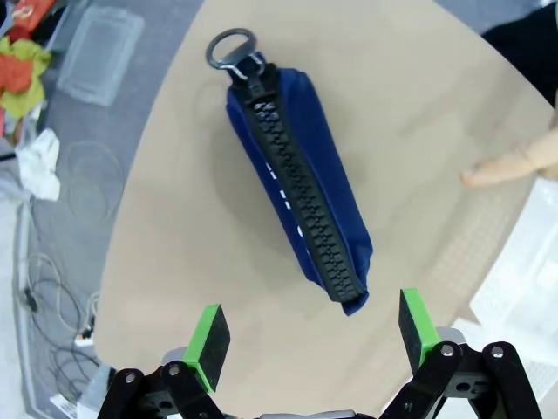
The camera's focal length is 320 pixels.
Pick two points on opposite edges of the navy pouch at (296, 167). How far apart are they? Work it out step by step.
Actual size ~ 7.3 cm
Edge pixels: (263, 184), (336, 149)
Size in the image = sqrt((336 - 263)**2 + (184 - 149)**2) = 81 px
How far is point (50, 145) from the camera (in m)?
1.083
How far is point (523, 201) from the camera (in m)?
0.316
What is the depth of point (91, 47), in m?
1.019
